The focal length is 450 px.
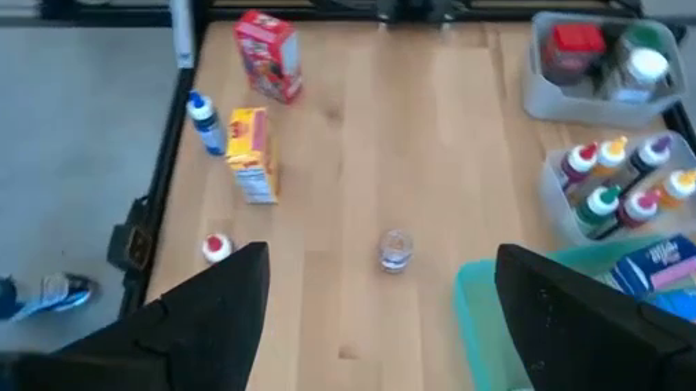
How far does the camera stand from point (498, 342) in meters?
0.519

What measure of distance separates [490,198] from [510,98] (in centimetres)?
17.9

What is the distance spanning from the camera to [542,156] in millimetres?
632

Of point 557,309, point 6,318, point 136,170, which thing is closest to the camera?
point 557,309

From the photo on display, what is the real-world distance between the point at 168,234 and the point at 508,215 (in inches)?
17.59

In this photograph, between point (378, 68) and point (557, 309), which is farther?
point (378, 68)

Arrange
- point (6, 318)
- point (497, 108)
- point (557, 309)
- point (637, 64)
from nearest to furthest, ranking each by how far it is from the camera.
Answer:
point (557, 309)
point (637, 64)
point (497, 108)
point (6, 318)

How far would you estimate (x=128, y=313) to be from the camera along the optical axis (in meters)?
0.535

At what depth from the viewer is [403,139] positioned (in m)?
0.646

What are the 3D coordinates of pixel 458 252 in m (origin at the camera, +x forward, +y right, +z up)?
(0.568, 0.140, -0.072)

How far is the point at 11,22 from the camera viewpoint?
193.6 centimetres

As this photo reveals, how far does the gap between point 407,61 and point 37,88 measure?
5.648 feet

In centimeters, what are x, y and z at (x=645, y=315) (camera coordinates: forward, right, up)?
(7.0, 4.6, -1.9)

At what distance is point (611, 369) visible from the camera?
0.225 ft

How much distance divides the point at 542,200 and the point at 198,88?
0.532 m

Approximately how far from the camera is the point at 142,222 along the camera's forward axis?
564 millimetres

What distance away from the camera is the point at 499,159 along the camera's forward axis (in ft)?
2.068

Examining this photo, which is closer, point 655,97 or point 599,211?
point 599,211

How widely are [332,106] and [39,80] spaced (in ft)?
5.555

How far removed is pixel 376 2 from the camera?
747mm

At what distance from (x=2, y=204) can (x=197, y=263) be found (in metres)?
1.395

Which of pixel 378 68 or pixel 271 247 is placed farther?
pixel 378 68

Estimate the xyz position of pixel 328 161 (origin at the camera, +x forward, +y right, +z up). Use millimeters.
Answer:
(631, -28, 48)
